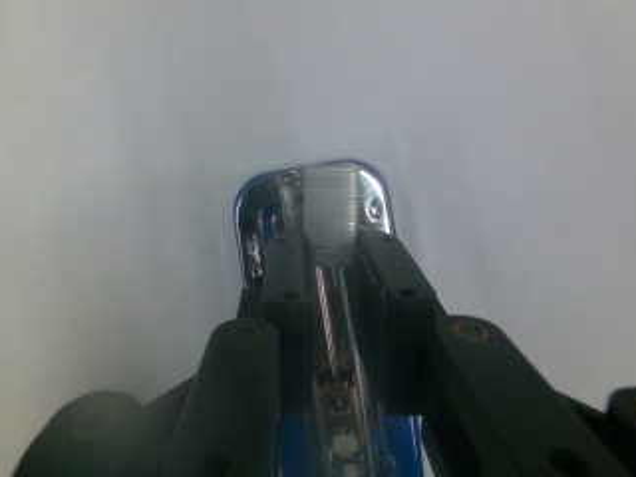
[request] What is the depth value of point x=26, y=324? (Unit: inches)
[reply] 6.5 in
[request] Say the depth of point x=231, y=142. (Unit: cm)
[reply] 16.6 cm
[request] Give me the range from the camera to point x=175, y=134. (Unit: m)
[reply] 0.166 m
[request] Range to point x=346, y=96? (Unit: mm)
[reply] 165 mm
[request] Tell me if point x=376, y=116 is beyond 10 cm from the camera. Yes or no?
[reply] yes
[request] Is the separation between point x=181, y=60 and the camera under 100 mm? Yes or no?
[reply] no
